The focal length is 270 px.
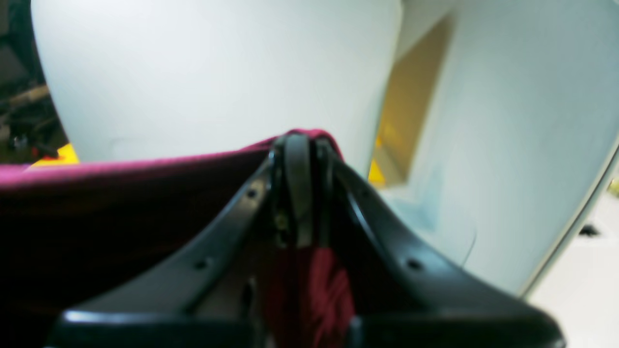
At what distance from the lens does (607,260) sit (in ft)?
1.790

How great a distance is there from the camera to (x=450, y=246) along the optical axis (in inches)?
19.65

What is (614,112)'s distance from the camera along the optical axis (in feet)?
0.797

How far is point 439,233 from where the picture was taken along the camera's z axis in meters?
0.526

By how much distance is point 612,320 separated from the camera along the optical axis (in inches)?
16.76

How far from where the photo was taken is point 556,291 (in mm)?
467

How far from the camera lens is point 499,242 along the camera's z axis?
0.388 metres

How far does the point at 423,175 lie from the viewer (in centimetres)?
57.2

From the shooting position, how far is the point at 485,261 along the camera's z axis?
41.7cm
